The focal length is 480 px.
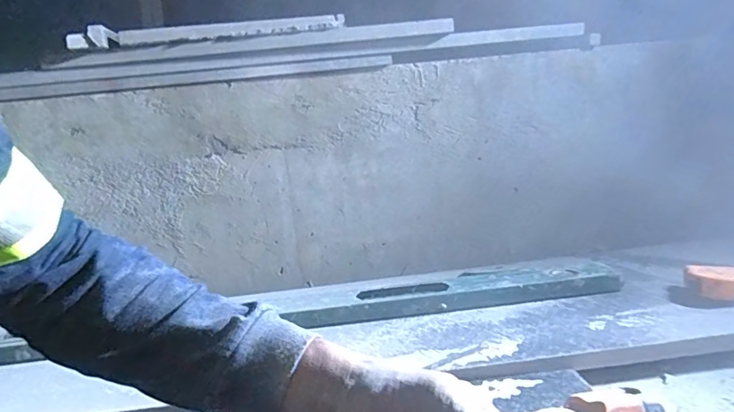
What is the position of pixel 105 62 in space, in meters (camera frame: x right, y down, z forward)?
(-0.379, -0.208, 0.688)

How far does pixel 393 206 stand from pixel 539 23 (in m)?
0.370

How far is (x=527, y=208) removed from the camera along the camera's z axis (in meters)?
0.803

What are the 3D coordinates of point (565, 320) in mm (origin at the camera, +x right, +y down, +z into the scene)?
(224, 129, 553)

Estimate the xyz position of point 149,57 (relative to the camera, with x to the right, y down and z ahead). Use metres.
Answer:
(-0.317, -0.217, 0.692)

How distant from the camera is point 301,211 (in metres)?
0.766

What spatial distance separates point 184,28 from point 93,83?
0.160 m

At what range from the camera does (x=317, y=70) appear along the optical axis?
0.739 metres

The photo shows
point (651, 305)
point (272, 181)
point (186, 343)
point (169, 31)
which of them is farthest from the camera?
point (272, 181)

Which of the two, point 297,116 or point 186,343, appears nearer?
point 186,343

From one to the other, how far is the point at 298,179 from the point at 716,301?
1.840ft

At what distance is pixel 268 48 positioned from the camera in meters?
0.705

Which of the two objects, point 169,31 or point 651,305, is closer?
point 651,305

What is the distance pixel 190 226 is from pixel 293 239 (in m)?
0.161

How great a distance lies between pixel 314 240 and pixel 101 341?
467mm

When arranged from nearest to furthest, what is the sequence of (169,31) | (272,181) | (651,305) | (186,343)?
1. (186,343)
2. (651,305)
3. (169,31)
4. (272,181)

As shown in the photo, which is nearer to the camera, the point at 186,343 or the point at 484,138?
the point at 186,343

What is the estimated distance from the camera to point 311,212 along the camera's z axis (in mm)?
767

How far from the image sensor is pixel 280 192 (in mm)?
760

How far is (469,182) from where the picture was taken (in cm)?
79.7

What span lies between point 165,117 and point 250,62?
0.154m

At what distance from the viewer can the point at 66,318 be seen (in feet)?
1.024

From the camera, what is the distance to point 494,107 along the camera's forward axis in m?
0.791
